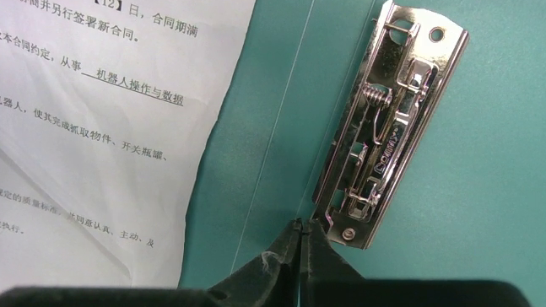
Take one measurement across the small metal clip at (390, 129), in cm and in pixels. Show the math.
True size ≈ 3.2 cm
Edge pixels: (345, 108), (418, 143)
Size in the image = √((418 - 345)² + (143 - 108)²) = 81 px
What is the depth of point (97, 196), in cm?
16.2
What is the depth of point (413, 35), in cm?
12.8
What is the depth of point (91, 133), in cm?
15.0
